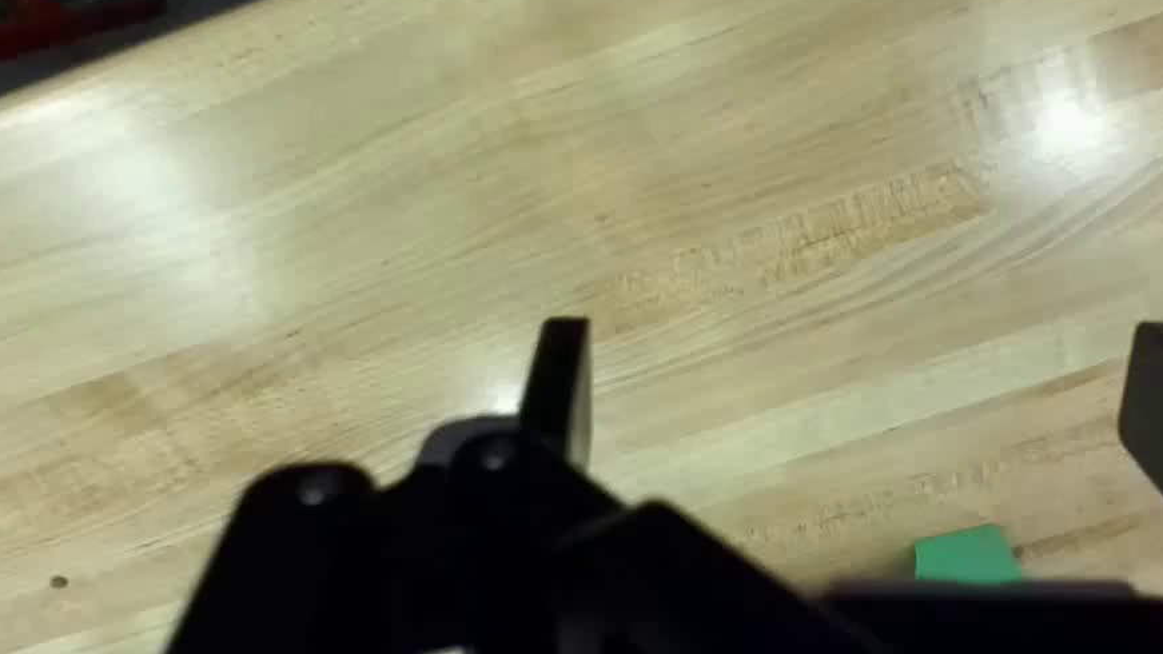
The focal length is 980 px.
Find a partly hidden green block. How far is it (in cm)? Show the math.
Pixel: (966, 557)
Edges: (913, 553), (1015, 553)
Size in the image = 1015 − 913 = 102 px
Physical size ≈ 4.0 cm
Distance = focal length × physical size / size in the image = 980 × 4.0 / 102 = 38.4 cm
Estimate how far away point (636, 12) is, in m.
0.323
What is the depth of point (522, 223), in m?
0.350
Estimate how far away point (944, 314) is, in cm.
37.5
